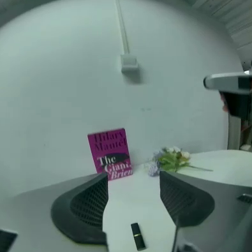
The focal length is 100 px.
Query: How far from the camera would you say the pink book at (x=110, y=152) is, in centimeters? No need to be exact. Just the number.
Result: 40
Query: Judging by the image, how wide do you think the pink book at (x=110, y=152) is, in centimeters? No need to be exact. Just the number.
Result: 16
